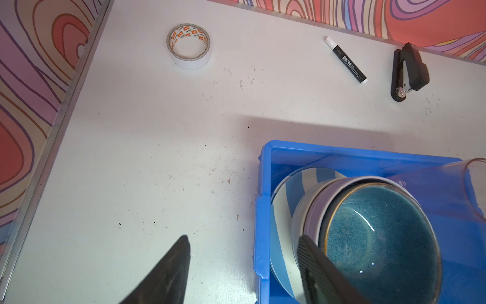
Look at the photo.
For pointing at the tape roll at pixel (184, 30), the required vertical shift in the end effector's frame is up.
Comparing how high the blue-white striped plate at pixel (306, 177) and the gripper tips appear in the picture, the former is higher.
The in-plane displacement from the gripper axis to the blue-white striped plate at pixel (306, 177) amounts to 11.0 cm to the right and 8.6 cm down.
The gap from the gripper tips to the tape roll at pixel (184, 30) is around 42.9 cm.
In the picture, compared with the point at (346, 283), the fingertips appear higher.
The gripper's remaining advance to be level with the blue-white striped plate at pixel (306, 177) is 18.0 cm.
